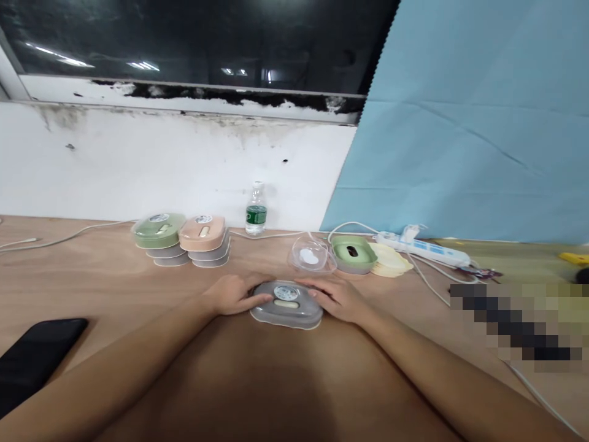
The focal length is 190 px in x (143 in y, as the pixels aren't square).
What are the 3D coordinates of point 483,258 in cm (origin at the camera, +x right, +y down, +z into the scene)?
(55.7, 15.2, 68.6)

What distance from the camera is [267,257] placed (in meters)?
0.52

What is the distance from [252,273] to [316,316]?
0.15 metres

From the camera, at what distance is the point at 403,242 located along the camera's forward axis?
656mm

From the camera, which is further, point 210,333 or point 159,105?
point 159,105

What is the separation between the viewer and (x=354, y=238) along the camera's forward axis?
22.71 inches

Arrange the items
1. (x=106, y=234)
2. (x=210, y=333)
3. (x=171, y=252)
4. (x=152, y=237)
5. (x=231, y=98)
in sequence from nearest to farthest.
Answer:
(x=210, y=333)
(x=152, y=237)
(x=171, y=252)
(x=231, y=98)
(x=106, y=234)

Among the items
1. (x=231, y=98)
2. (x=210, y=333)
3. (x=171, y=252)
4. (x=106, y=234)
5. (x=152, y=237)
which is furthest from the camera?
(x=106, y=234)

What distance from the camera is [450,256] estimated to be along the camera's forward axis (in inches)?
25.33

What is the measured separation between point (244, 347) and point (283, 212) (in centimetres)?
45.9

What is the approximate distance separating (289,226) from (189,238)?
359 millimetres

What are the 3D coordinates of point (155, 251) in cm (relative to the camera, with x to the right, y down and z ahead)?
(-31.4, 9.3, 39.5)

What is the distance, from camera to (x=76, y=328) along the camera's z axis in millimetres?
269

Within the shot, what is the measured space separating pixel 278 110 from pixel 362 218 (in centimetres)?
49.0

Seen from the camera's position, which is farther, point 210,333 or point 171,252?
point 171,252

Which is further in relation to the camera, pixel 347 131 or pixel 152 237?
pixel 347 131

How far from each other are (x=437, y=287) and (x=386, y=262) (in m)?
0.13

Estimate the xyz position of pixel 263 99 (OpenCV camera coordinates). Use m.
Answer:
(-0.076, -0.383, 0.462)

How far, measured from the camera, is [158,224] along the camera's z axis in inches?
16.45

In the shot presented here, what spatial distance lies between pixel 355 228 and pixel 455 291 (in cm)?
32.0

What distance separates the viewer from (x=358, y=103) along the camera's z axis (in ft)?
1.65

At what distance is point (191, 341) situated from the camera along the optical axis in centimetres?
28.1

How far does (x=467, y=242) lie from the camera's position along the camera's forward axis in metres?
0.80
